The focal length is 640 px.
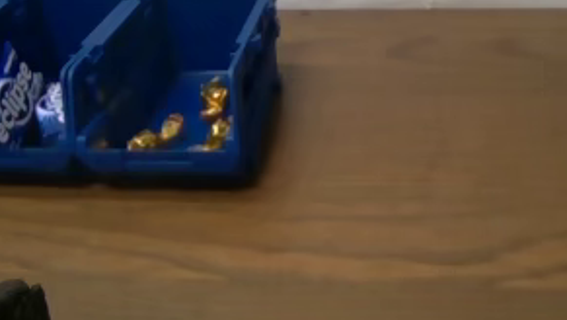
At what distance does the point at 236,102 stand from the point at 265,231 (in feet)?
0.244

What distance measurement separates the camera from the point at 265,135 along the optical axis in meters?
0.444

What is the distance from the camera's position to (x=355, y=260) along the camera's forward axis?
1.125ft

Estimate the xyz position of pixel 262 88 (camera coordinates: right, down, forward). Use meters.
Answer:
(-0.013, -0.047, 0.423)

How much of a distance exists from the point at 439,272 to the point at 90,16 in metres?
0.336

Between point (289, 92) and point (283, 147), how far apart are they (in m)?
0.072

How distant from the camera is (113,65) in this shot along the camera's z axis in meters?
0.409

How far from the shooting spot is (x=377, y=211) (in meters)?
0.371

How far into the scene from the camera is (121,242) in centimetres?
37.1

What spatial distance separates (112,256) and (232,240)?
6.5 cm

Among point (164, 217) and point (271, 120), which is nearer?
point (164, 217)

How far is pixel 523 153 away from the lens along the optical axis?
0.402m

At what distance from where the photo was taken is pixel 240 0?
479mm

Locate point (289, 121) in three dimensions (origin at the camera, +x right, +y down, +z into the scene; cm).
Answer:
(0.5, -2.7, 45.7)

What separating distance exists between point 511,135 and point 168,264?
0.770 ft

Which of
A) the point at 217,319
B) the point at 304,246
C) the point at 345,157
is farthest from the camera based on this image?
the point at 345,157

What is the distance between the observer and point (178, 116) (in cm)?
46.2

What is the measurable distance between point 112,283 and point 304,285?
10.0 cm

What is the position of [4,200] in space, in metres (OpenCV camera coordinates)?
(-0.168, 0.023, 0.411)

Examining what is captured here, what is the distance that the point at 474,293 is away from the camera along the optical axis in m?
0.316

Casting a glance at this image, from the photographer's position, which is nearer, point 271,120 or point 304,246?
point 304,246

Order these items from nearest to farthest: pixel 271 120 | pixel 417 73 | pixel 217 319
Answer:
pixel 217 319 < pixel 271 120 < pixel 417 73

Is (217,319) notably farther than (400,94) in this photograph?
No
